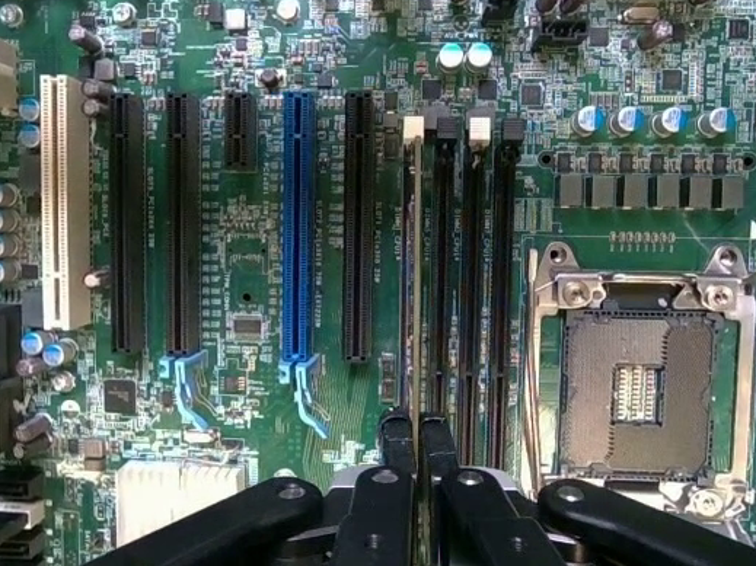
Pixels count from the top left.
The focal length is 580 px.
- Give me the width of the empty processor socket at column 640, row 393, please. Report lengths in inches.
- around 1.9 in
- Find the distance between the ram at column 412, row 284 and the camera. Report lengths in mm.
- around 194 mm
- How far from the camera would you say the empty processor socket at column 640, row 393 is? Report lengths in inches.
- around 7.6 in
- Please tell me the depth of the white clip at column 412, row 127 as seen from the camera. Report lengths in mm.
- around 178 mm
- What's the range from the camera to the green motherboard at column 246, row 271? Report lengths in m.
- around 0.203 m
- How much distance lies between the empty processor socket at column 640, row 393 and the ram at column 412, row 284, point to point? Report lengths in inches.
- around 3.4 in
